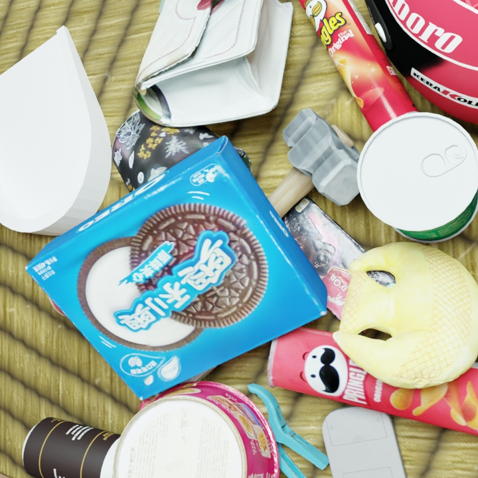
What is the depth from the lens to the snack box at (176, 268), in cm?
61.5
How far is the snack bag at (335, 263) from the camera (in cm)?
66.5
